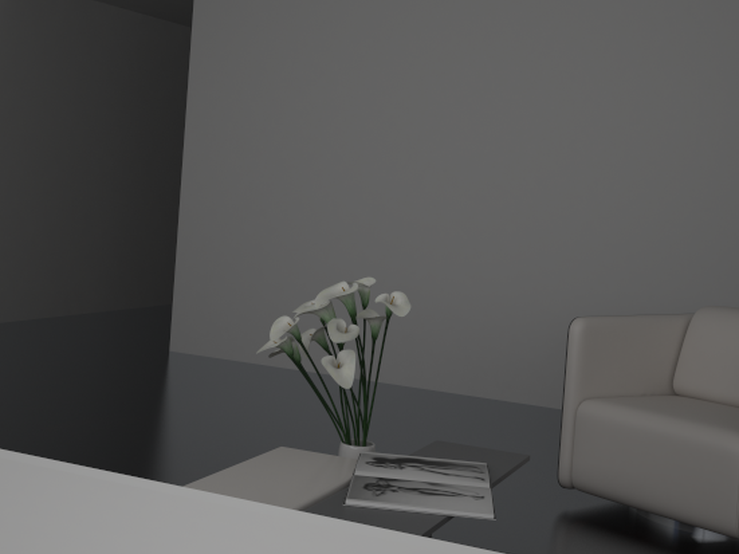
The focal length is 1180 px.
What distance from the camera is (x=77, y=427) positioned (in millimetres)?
4851

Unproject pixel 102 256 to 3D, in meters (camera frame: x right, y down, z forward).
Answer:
(-1.98, -0.15, 8.70)

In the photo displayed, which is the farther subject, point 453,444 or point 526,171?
point 526,171

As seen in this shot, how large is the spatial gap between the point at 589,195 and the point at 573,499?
2.14 metres

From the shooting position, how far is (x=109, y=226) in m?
8.74

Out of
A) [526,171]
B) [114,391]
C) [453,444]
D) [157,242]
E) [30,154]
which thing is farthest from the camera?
[157,242]

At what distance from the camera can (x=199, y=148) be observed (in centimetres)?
696

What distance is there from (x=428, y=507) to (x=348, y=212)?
3.89 meters

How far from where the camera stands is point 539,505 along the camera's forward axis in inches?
166

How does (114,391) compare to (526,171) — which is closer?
(114,391)

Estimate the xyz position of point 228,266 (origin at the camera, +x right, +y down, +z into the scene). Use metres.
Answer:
(-0.83, -0.06, 6.91)

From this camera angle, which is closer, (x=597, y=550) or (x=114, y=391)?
(x=597, y=550)

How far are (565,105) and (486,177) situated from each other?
56cm

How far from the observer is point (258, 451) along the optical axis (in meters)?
4.68

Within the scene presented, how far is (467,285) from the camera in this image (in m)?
6.33

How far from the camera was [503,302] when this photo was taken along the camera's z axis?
20.5ft

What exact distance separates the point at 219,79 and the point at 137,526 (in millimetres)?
6608

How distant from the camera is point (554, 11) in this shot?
6.07 m

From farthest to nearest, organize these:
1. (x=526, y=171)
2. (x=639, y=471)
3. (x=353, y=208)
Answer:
(x=353, y=208) > (x=526, y=171) > (x=639, y=471)

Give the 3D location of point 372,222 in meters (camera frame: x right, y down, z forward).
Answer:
(0.01, -0.31, 6.53)

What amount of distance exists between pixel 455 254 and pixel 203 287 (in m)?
1.59

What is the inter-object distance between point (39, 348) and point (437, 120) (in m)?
2.65

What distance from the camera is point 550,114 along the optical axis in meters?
6.11
